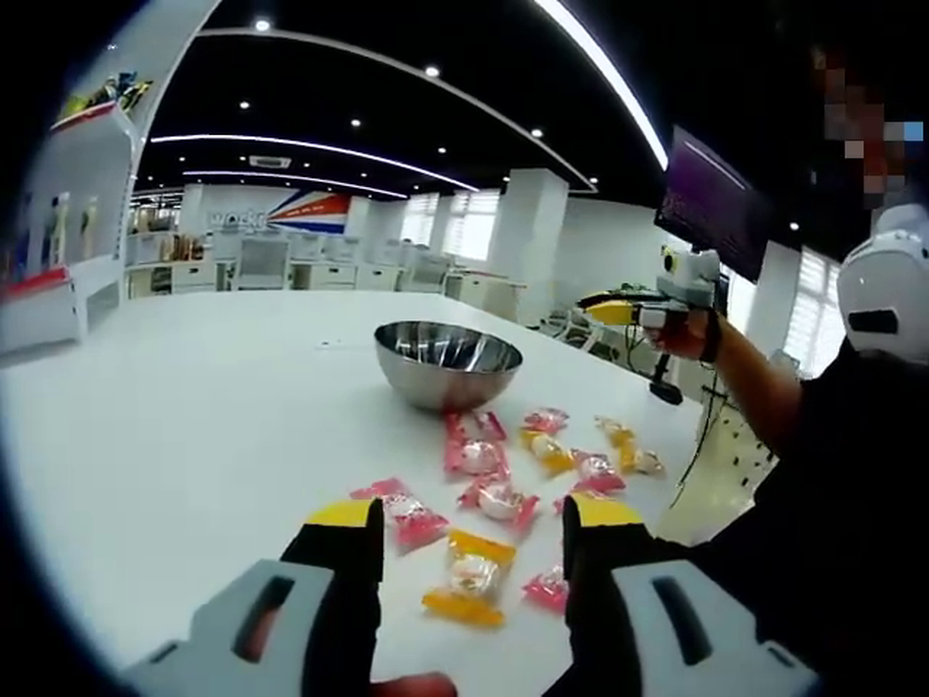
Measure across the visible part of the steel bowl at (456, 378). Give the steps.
Physical size ≈ 15.8 cm
Opposite edges: (378, 358), (511, 378)
Size in pixels = √((511 − 378)² + (378 − 358)²) = 134 px
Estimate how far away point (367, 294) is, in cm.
111.3
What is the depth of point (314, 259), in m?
2.10
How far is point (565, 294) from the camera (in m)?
3.38
